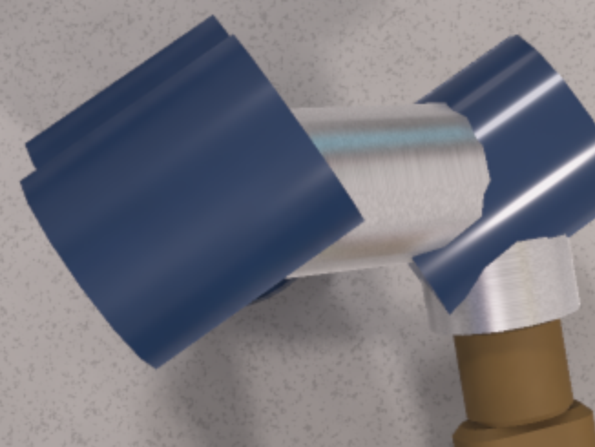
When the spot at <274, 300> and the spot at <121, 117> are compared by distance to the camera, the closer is the spot at <121, 117>.
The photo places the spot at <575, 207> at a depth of 0.740 m.
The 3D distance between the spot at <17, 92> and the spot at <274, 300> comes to 0.197 m.
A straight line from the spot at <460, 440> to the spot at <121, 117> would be 0.240 m long.
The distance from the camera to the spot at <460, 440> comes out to 0.768 m.
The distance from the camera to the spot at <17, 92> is 0.957 m.
